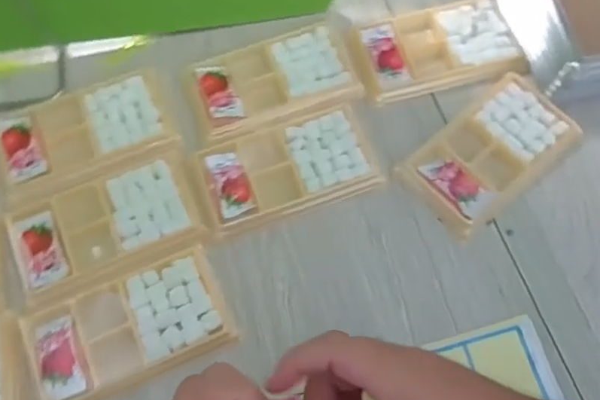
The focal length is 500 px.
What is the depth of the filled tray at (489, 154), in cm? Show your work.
Edge pixels: (429, 206), (551, 101)
Physical size ≈ 12.7 cm
Apparent size = √((551 - 429)² + (206 - 101)²) = 161 px
Distance from the camera = focal length × physical size / apparent size = 500 × 12.7 / 161 = 39.4 cm
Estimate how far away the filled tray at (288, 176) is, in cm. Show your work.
Edge pixels: (200, 196), (369, 143)
Physical size ≈ 13.6 cm
Apparent size = √((369 - 200)² + (196 - 143)²) = 177 px
Distance from the camera = focal length × physical size / apparent size = 500 × 13.6 / 177 = 38.4 cm
